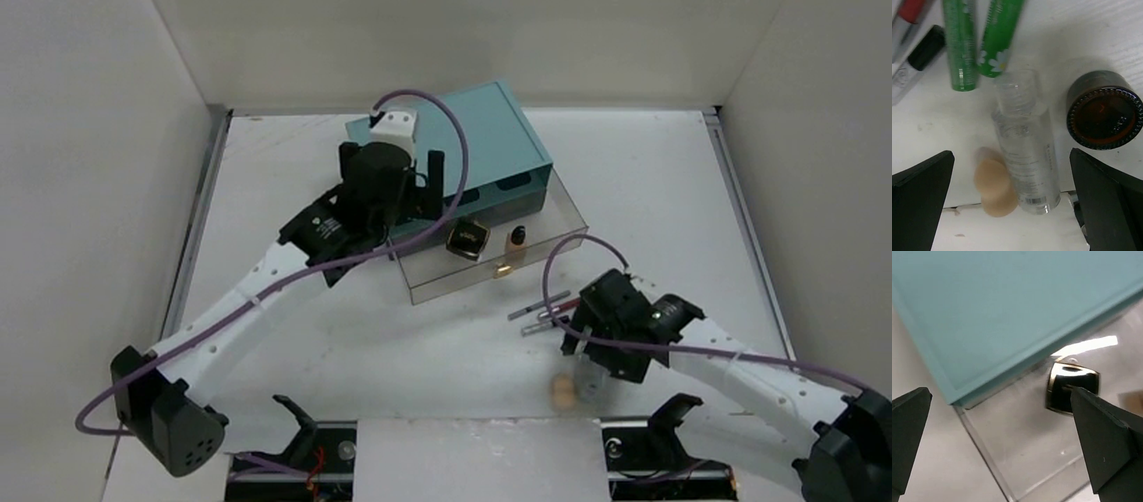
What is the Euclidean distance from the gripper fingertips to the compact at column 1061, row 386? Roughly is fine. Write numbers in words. Seventeen centimetres.
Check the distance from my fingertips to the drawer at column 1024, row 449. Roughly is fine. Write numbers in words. Twenty-seven centimetres.
